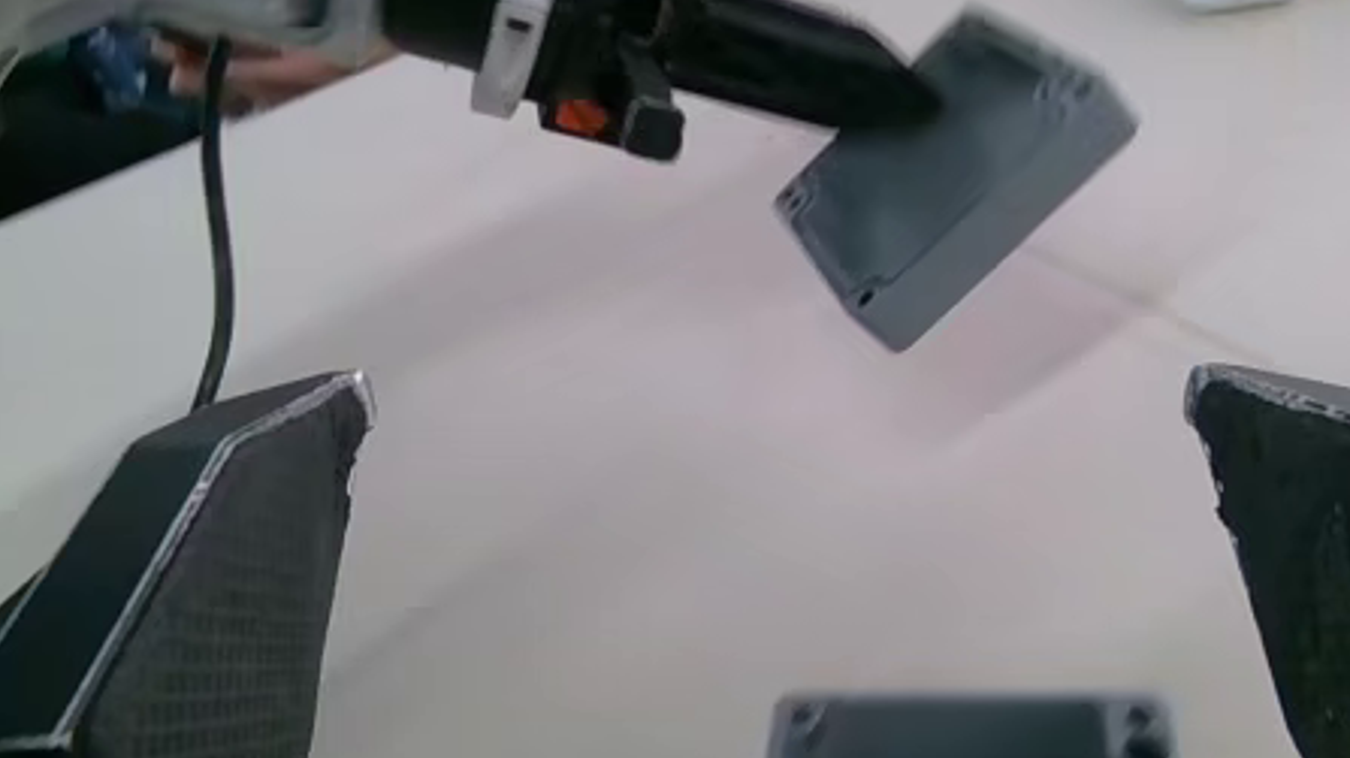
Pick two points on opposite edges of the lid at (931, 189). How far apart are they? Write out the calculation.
Real size: about 8.3 cm
Edges: (832, 289), (1067, 54)
Size in the image = sqrt((1067 - 832)^2 + (289 - 54)^2) = 332 px
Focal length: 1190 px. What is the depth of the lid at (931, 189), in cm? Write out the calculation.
Depth = focal length * real size / size in the image = 1190 * 8.3 / 332 = 29.8 cm
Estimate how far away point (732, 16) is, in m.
0.287
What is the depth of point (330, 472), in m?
0.094
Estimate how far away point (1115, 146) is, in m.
0.295
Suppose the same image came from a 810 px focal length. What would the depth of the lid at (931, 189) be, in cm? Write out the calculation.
Depth = focal length * real size / size in the image = 810 * 8.3 / 332 = 20.3 cm
